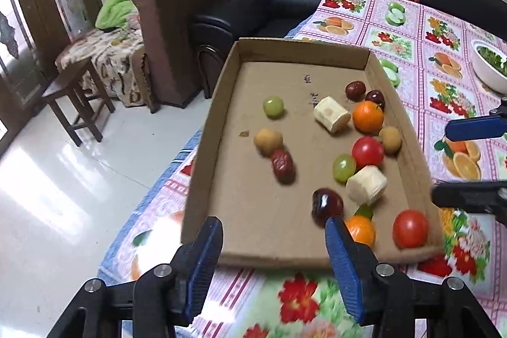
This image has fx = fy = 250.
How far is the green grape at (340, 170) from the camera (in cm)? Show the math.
Physical size ≈ 2.6 cm
Edges: (333, 178), (353, 158)
Size in the image = √((353 − 333)² + (178 − 158)²) = 28 px
Depth = focal length × physical size ÷ size in the image = 250 × 2.6 ÷ 28 = 23.2 cm
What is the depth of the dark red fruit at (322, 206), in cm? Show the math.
Physical size ≈ 2.7 cm
Edges: (311, 212), (341, 197)
Size in the image = √((341 − 311)² + (212 − 197)²) = 34 px
Depth = focal length × physical size ÷ size in the image = 250 × 2.7 ÷ 34 = 19.9 cm
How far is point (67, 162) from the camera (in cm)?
127.8
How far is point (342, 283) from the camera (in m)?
0.09
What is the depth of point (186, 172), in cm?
24.3
